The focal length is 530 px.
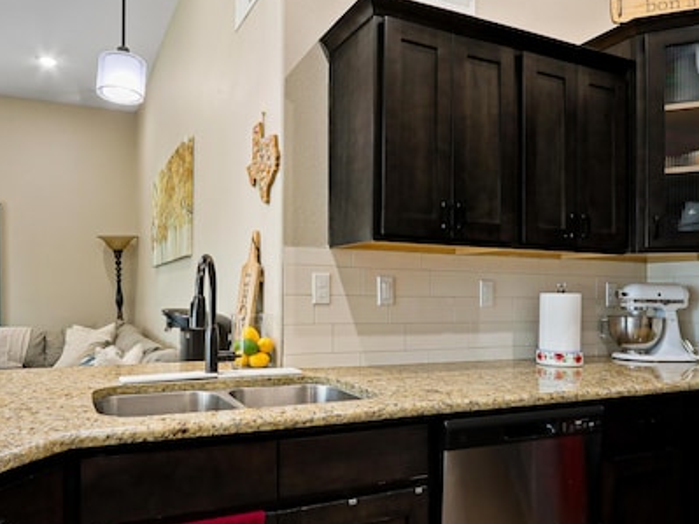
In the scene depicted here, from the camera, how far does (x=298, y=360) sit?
6.79ft

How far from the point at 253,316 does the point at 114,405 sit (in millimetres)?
729

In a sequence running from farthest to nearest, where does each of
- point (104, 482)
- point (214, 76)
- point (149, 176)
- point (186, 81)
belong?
point (149, 176)
point (186, 81)
point (214, 76)
point (104, 482)

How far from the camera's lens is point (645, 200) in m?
2.46

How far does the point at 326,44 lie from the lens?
215 centimetres

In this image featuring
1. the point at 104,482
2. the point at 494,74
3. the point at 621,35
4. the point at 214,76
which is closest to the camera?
the point at 104,482

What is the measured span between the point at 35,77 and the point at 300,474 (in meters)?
5.33

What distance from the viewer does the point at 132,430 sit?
1.10 m

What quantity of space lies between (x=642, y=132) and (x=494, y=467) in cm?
164

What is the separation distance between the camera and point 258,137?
2.30 meters

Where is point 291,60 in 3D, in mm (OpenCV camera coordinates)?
(-239, -792, 2136)

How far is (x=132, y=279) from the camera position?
5.88 m

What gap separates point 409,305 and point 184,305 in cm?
198

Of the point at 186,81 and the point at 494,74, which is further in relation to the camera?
the point at 186,81

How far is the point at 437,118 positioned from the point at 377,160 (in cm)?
28

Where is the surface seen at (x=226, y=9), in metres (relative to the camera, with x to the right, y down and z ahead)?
(-0.67, -1.35, 2.87)

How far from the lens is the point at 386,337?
2275mm

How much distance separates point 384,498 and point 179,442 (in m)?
0.59

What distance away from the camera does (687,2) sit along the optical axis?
245 cm

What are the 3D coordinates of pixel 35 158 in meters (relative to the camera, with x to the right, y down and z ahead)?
(-3.46, -1.15, 5.50)

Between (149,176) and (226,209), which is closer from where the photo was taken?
(226,209)

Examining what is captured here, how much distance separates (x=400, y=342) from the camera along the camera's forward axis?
7.57 ft
